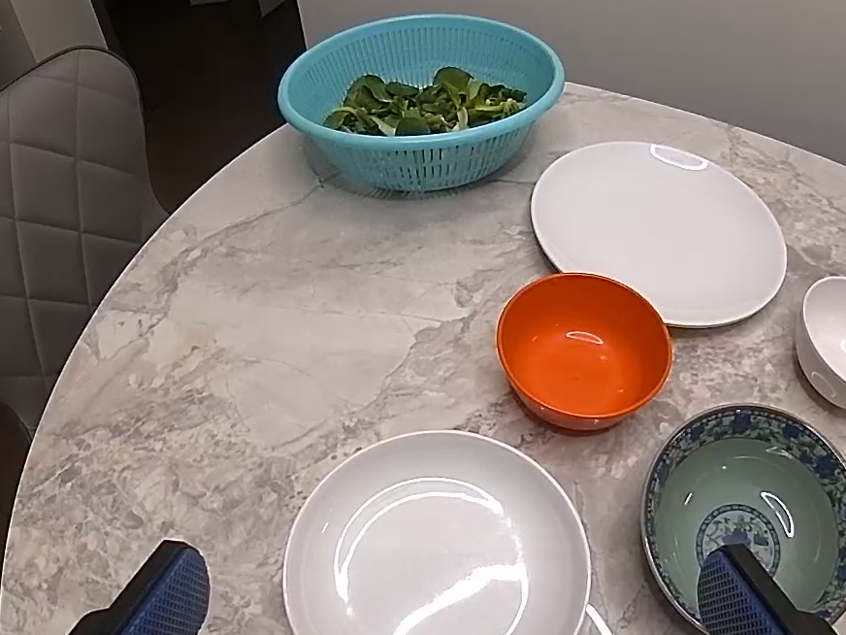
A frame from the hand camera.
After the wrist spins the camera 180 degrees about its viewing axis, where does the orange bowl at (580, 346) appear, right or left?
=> left
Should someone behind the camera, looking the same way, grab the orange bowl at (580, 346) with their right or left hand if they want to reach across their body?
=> left
